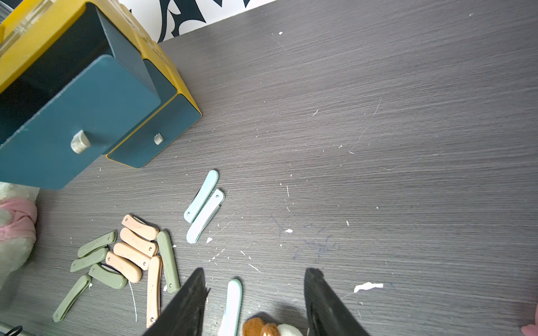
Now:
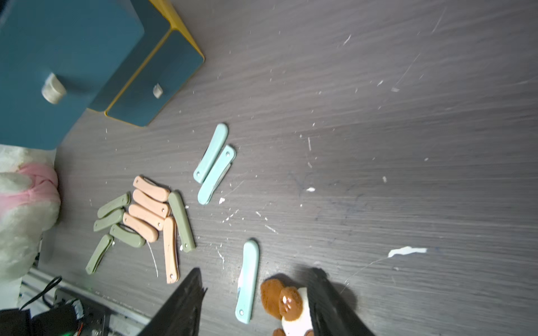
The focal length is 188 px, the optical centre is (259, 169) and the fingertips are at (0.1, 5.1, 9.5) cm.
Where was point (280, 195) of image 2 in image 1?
[262, 235]
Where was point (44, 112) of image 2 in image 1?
[64, 159]
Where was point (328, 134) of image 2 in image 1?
[302, 184]
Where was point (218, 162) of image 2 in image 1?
[208, 204]
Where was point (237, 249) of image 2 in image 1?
[222, 288]
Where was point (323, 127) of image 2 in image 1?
[298, 178]
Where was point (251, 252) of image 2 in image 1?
[235, 290]
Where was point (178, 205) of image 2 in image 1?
[166, 244]
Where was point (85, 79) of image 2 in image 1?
[106, 134]
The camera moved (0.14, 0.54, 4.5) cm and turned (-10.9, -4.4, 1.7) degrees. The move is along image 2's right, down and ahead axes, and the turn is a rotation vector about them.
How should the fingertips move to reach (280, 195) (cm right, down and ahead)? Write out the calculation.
In image 1: (262, 235)
Lens distortion: small
Without the rotation = (262, 235) rotated by (10.9, 4.4, -1.7) degrees = (277, 197)
Shift in x = 277 - 280 = -3 px, too small to triangulate
Depth by eye: about 25.7 cm
Right of the camera: about 2.8 cm
Down from the camera: about 3.3 cm
From the fingertips = (right, down, depth) - fingertips = (2.8, 3.3, 25.7) - (0.1, 5.1, 9.5) = (2.7, -1.8, 16.2) cm
Is that point where the fingertips would close? no
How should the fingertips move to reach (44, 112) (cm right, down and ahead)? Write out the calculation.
In image 1: (64, 159)
Lens distortion: small
Without the rotation = (64, 159) rotated by (10.9, 4.4, -1.7) degrees = (87, 130)
Shift in x = 87 - 44 = 43 px
Pixels from centre = 87 - 259 = -172 px
Depth = (focal length * move right - pixels from centre * move ahead) / shift = (188 * 0.14 - (-172) * 4.5) / 43 = (26.32 - (-774)) / 43 = 800.32 / 43 = 18.6 cm
Right of the camera: about -21.3 cm
Down from the camera: about -5.3 cm
From the fingertips = (right, down, depth) - fingertips = (-21.3, -5.3, 18.6) - (0.1, 5.1, 9.5) = (-21.4, -10.4, 9.1) cm
Is that point where the fingertips would close? no
